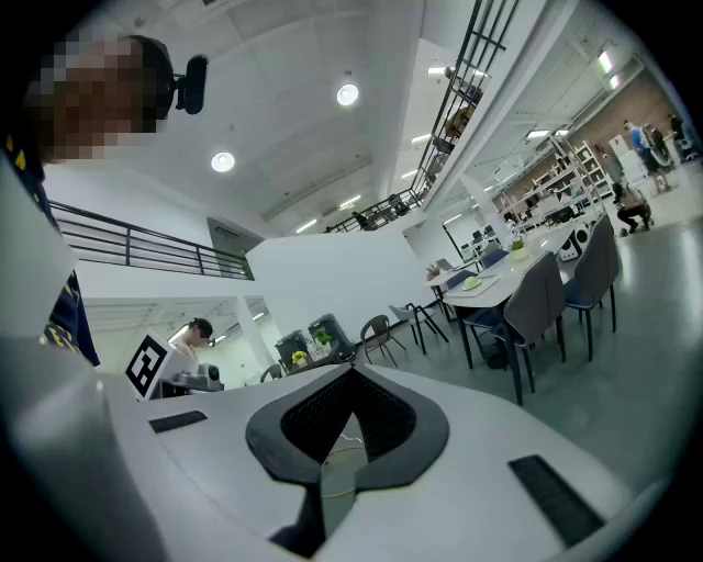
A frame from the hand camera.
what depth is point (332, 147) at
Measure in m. 4.83 metres
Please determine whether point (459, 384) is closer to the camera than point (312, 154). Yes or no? yes
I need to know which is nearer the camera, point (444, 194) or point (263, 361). point (263, 361)
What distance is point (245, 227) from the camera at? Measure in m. 5.12 metres
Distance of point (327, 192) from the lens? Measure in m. 6.99 metres
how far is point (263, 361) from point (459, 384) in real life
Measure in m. 3.56 metres
